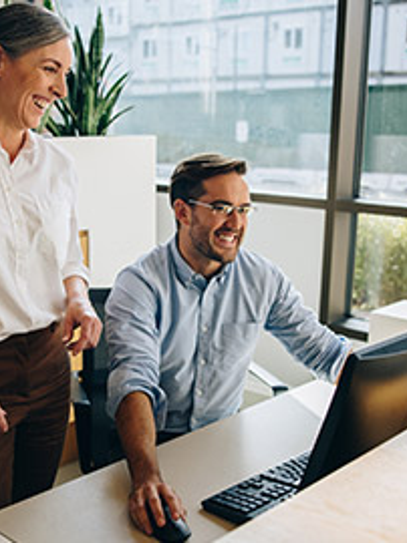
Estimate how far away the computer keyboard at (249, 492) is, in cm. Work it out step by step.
Endpoints: (202, 510), (310, 456)
Real size ≈ 22.3 cm
Size in pixels = √((310 - 202)² + (510 - 456)²) = 121 px
Focal length ≈ 750 px
Depth = focal length · real size / size in pixels = 750 · 22.3 / 121 = 138.2 cm
